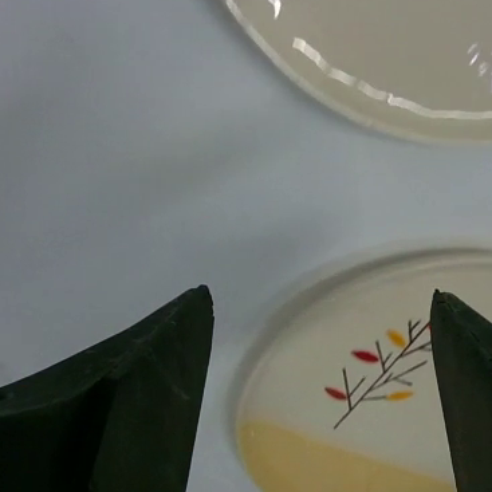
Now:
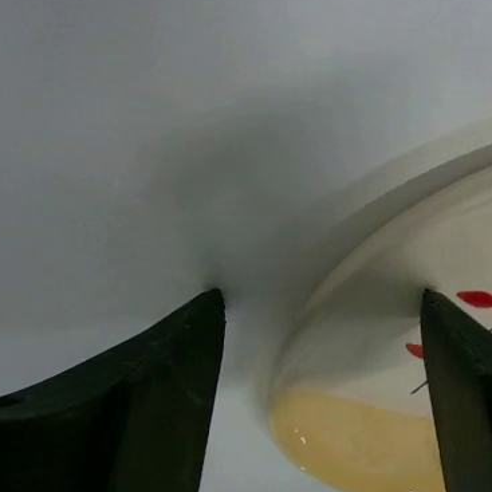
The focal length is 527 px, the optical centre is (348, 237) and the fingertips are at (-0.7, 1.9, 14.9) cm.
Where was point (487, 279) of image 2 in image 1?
[369, 342]
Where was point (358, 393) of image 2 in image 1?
[295, 424]
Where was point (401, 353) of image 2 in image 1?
[323, 394]
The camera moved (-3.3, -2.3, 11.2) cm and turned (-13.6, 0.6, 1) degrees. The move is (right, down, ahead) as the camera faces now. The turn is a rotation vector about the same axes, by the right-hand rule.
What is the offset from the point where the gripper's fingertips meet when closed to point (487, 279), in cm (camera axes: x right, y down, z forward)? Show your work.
In image 1: (369, 342)
Lens distortion: small
Without the rotation = (369, 342) rotated by (13.6, -0.6, -1) degrees = (364, 215)
Disparity in x = 364 - 487 = -123 px
Pixels from centre = 364 - 348 = 16 px
Depth = (focal length · move right - pixels from centre · move ahead) / disparity = (527 · (-3.3) - 16 · 11.2) / (-123) = (-1739.1 - 179.2) / (-123) = -1918.3 / (-123) = 15.6 cm
Right of the camera = (x - centre x) · depth / focal length = (487 - 348) · 15.6 / 527 = 4.1 cm
Down from the camera = (y - centre y) · depth / focal length = (279 - 237) · 15.6 / 527 = 1.2 cm
Offset = (right, down, depth) - fingertips = (4.1, 1.2, 15.6) - (-0.7, 1.9, 14.9) = (4.8, -0.7, 0.7) cm
Would closing now pinch that exact spot? maybe
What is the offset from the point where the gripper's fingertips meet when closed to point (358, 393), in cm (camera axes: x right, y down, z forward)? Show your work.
In image 1: (295, 424)
Lens distortion: small
Without the rotation = (295, 424) rotated by (13.6, -0.6, -1) degrees = (294, 293)
Disparity in y = 293 - 393 = -100 px
Pixels from centre = 293 - 237 = 56 px
Depth = (focal length · move down - pixels from centre · move ahead) / disparity = (527 · (-2.3) - 56 · 11.2) / (-100) = (-1212.1 - 627.2) / (-100) = -1839.3 / (-100) = 18.4 cm
Right of the camera = (x - centre x) · depth / focal length = (358 - 348) · 18.4 / 527 = 0.3 cm
Down from the camera = (y - centre y) · depth / focal length = (393 - 237) · 18.4 / 527 = 5.4 cm
Offset = (right, down, depth) - fingertips = (0.3, 5.4, 18.4) - (-0.7, 1.9, 14.9) = (1.0, 3.5, 3.5) cm
Would closing now pinch that exact spot? no
